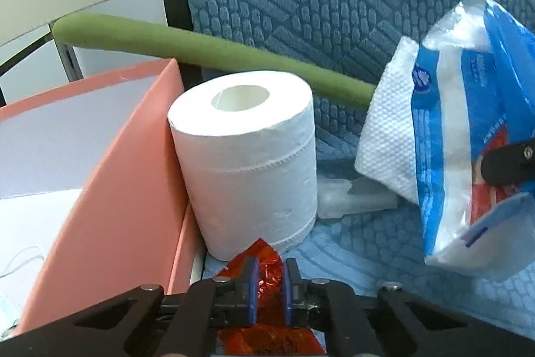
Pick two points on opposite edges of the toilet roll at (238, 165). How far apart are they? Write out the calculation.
True size ≈ 8.3 cm
Edges: (183, 175), (315, 153)
Size in the image = √((315 - 183)² + (175 - 153)²) = 134 px
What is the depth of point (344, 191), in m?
0.254
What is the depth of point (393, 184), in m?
0.247
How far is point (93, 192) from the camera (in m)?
0.115
